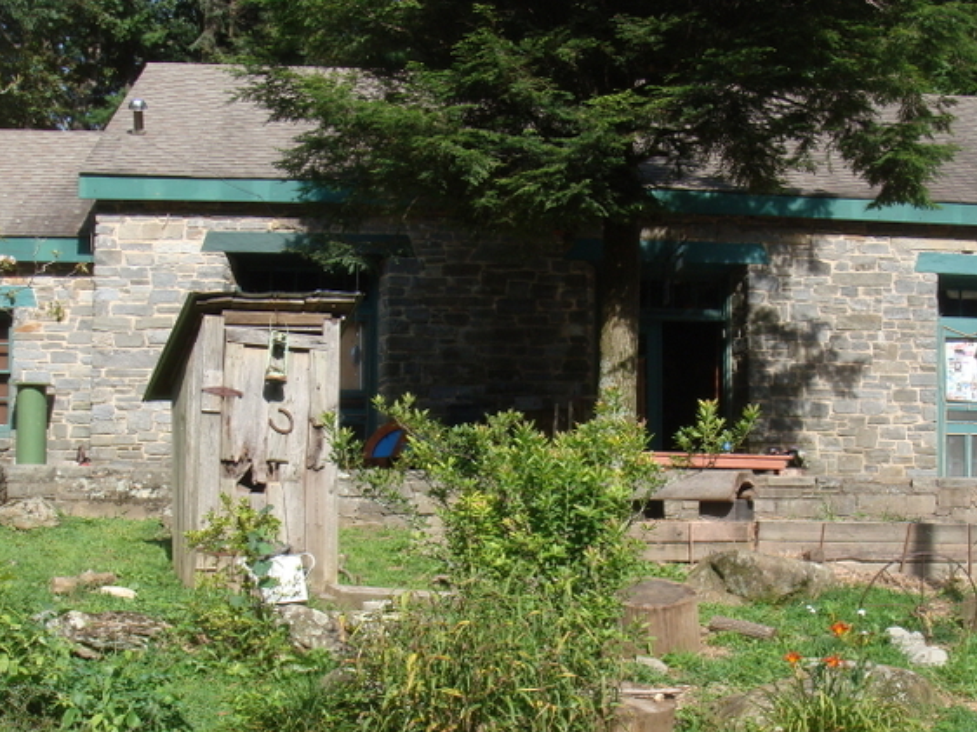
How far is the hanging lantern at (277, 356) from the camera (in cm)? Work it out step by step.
Opposite edges: (281, 331), (275, 383)
Actual span ≈ 37.5 cm
Span in the image = √((281 - 275)² + (383 - 331)²) = 52 px
Focal length ≈ 1440 px
Depth = focal length · actual span / span in the image = 1440 · 37.5 / 52 = 1038.5 cm
